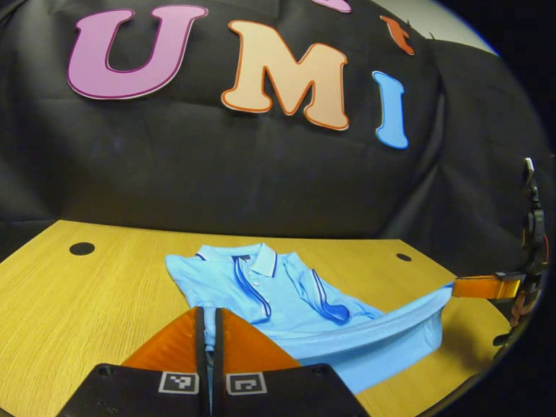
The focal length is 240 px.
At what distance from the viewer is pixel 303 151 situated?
0.53 m

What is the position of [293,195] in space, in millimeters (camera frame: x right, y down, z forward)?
(38, -36, 556)

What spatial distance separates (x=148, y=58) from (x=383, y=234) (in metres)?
0.88

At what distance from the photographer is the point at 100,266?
0.28m

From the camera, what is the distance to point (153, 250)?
1.272 ft

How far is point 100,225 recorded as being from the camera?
0.41m

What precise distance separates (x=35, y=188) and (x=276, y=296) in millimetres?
581

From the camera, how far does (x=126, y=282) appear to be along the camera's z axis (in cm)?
27.2

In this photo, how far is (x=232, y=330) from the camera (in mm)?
109

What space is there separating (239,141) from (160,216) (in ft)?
0.84

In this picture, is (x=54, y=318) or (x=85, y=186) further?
(x=85, y=186)

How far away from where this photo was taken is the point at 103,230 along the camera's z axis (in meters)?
0.40

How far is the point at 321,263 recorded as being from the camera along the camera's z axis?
18.76 inches

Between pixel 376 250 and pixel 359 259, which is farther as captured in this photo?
pixel 376 250

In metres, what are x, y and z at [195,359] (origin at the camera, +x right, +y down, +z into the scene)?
(-0.030, 0.075, 0.076)

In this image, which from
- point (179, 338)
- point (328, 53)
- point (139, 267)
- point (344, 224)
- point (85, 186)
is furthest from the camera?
point (344, 224)

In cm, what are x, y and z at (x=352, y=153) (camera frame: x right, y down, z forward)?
(20.5, -16.0, 57.8)

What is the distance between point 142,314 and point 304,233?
0.46 metres

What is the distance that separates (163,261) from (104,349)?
0.730 feet

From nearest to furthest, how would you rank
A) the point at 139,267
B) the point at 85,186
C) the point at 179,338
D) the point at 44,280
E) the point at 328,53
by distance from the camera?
the point at 179,338 < the point at 44,280 < the point at 139,267 < the point at 85,186 < the point at 328,53

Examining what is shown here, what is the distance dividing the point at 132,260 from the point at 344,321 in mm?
361

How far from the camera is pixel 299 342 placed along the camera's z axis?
14.6 centimetres
